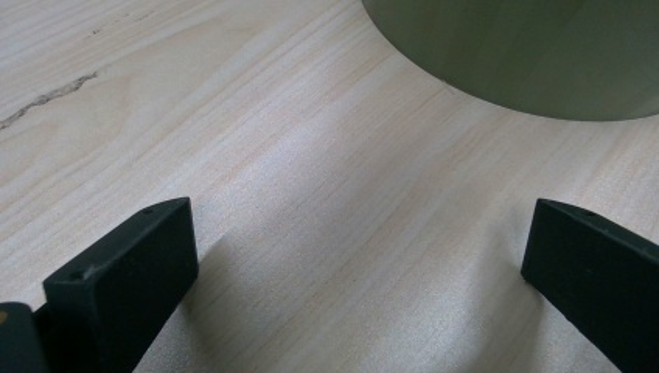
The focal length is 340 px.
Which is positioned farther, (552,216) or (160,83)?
(160,83)

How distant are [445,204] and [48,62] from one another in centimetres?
16.1

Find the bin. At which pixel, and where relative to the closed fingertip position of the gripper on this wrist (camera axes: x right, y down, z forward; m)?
(529,53), offset (0.052, -0.049, -0.010)

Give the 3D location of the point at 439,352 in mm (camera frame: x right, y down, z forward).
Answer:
(29, 43, 88)

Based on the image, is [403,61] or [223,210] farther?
[403,61]

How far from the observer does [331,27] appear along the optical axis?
0.144 meters

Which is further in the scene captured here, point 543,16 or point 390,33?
point 390,33

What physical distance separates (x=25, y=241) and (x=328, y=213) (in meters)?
0.092

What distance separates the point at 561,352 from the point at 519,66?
0.278ft

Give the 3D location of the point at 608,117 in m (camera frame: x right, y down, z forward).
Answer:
(0.099, -0.025, 0.119)

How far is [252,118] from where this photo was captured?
12.2 centimetres

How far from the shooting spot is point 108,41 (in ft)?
0.459

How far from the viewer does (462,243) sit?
0.331ft

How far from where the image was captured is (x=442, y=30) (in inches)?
4.51

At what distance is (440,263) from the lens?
98 mm

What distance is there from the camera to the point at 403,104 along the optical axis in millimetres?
125

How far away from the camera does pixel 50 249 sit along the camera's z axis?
0.100 m

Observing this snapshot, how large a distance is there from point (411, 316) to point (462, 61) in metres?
0.087
